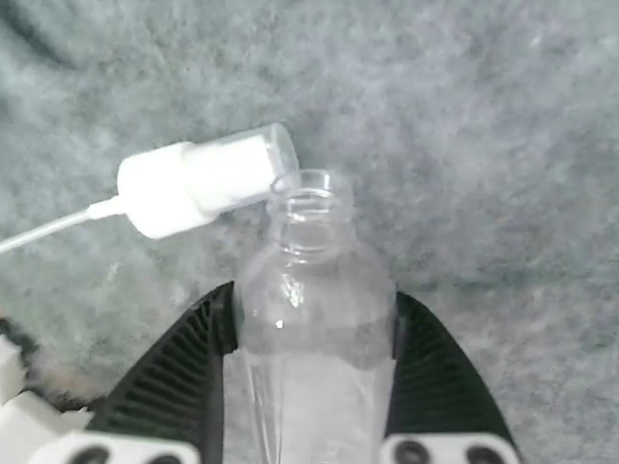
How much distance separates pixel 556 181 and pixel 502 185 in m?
0.012

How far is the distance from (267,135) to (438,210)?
49 mm

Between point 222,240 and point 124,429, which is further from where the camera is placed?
point 222,240

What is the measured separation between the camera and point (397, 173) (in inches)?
4.57

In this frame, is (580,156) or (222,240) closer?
(580,156)

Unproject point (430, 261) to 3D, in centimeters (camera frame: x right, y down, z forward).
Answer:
(3.5, 0.9, 12.8)

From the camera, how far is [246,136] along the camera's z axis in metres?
0.114

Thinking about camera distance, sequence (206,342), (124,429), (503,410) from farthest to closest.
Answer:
(503,410) → (206,342) → (124,429)

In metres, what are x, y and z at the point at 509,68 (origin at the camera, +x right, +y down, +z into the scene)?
(0.044, -0.036, 0.098)

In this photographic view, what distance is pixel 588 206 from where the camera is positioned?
11.0 cm

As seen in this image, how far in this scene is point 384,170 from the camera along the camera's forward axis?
0.382ft

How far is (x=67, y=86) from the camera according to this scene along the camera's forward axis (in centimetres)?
12.4

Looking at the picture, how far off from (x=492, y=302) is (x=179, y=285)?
101mm

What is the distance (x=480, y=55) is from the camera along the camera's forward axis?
98 mm

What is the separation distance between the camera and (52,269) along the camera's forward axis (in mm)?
162

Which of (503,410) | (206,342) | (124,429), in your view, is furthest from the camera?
(503,410)

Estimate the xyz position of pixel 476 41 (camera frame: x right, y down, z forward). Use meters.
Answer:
(0.036, -0.042, 0.097)

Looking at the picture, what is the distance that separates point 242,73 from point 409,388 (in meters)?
0.084

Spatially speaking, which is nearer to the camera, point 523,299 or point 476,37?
point 476,37

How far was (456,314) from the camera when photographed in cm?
13.5

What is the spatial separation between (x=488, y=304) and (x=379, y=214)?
0.043 metres

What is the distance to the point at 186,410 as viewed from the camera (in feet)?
0.291

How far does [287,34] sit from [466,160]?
5.3cm
